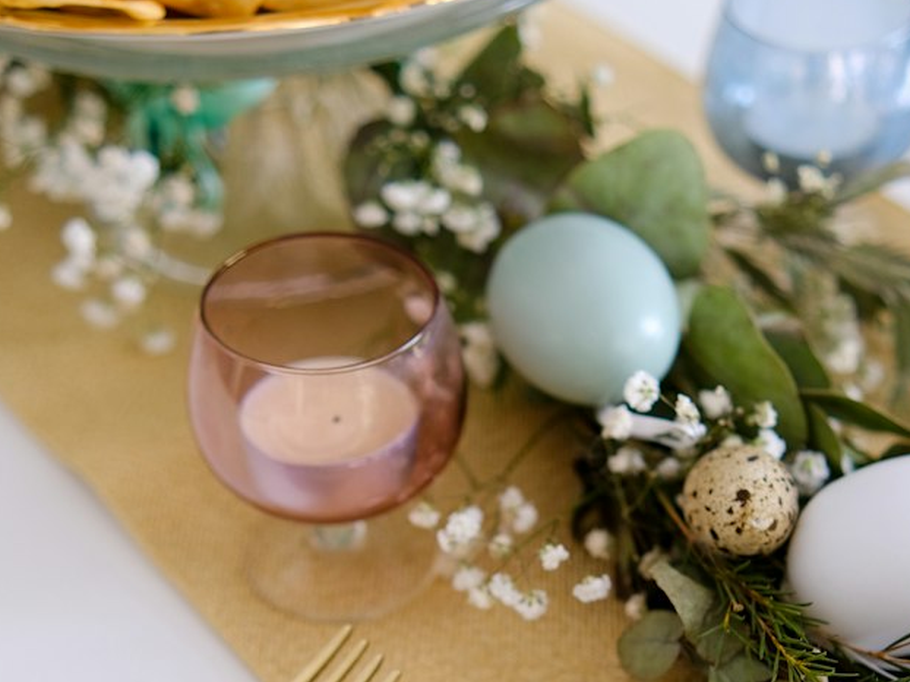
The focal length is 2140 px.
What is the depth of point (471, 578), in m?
0.523
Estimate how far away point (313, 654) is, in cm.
51.6
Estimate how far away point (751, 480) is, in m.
0.485
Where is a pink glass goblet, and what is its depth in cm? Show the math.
Location: (329, 414)
Opposite edges: (312, 234), (347, 616)
Apparent size = √((347 − 312)² + (616 − 234)²) = 384 px
Real size ≈ 9.1 cm
Depth = focal length × real size / apparent size = 2140 × 9.1 / 384 = 50.7 cm
